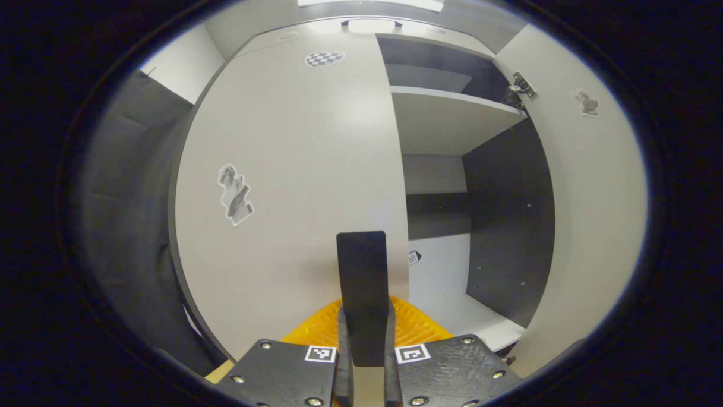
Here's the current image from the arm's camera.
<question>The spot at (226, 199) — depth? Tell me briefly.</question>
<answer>The depth of the spot at (226, 199) is 176 mm.</answer>
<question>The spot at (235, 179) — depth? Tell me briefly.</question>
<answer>The depth of the spot at (235, 179) is 177 mm.</answer>
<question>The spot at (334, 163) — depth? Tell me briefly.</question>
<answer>The depth of the spot at (334, 163) is 181 mm.</answer>
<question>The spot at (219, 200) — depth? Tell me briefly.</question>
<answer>The depth of the spot at (219, 200) is 175 mm.</answer>
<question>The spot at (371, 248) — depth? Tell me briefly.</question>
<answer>The depth of the spot at (371, 248) is 104 mm.</answer>
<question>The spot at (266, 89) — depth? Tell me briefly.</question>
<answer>The depth of the spot at (266, 89) is 187 mm.</answer>
